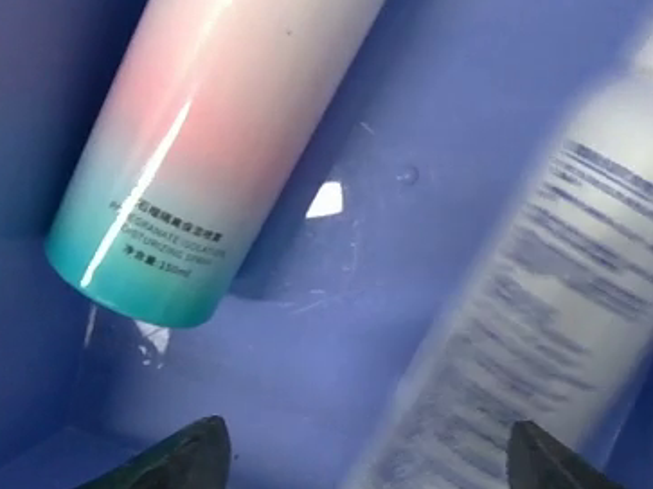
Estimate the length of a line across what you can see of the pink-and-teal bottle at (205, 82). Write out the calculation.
Physical size ~ 4.2 cm
Edge pixels: (131, 42), (308, 138)
Size in the image = sqrt((308 - 131)**2 + (138 - 42)**2) = 201 px
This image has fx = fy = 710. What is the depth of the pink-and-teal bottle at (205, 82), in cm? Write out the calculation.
Distance from the camera = focal length * physical size / size in the image = 710 * 4.2 / 201 = 14.8 cm
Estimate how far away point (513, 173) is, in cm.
18.3
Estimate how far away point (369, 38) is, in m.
0.180
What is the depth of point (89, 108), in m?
0.173
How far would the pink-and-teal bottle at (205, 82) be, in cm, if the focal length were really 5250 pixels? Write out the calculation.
Distance from the camera = focal length * physical size / size in the image = 5250 * 4.2 / 201 = 109.7 cm
